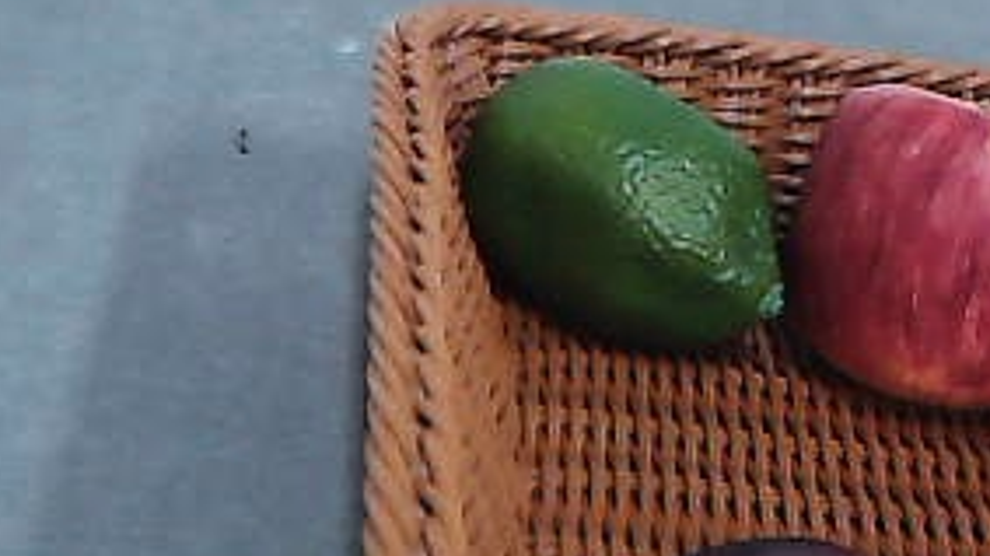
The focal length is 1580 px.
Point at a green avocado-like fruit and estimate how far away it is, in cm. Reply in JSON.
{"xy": [617, 208], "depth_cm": 35.1}
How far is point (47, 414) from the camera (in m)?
0.344
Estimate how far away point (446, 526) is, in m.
0.228
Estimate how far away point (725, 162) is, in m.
0.358
